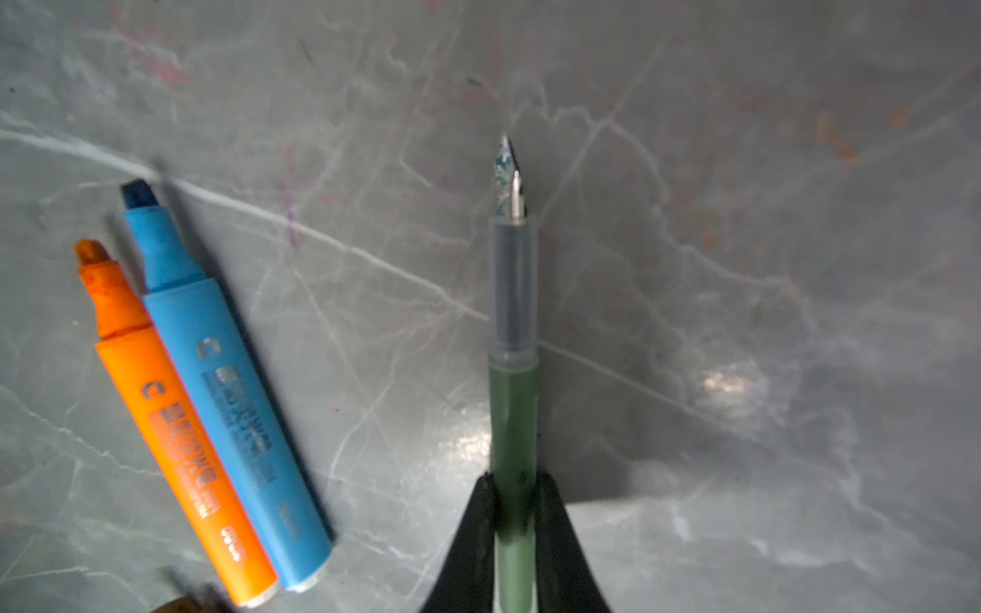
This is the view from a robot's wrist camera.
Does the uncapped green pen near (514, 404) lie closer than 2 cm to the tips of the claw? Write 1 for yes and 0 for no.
0

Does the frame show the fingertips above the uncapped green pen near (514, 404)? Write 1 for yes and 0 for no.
0

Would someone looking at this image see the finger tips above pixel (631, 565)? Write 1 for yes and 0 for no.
1

